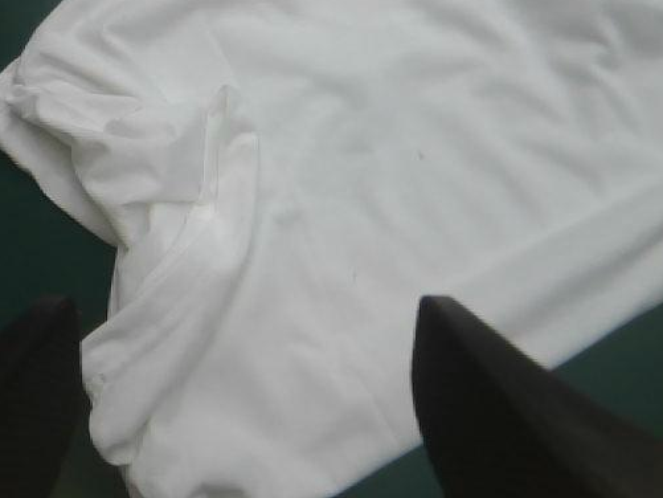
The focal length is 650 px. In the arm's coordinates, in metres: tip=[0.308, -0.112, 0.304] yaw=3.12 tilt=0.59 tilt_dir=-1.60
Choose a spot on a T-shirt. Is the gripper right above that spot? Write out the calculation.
T-shirt: pixel (384, 122)
Where the gripper would land: (249, 329)
Error right in the image ≈ 0.068 m
Error up in the image ≈ 0.096 m
Image right, in the arm's axes = (cos(yaw), sin(yaw)) = (cos(3.12), sin(3.12)) = (-1.000, 0.022)
Image up, in the arm's axes = (-sin(yaw), cos(yaw)) = (-0.022, -1.000)
Move = error right × image right + error up × image up = 0.068 × (-1.000, 0.022) + 0.096 × (-0.022, -1.000) = (-0.070, -0.095) m
New position = tip + move = (0.308, -0.112) + (-0.070, -0.095) = (0.238, -0.207) m
Distance to move = √((-0.070)² + (-0.095)²) = 0.118 m
Lined up (within 0.02 m)? 0.118 ≥ 0.02, so no
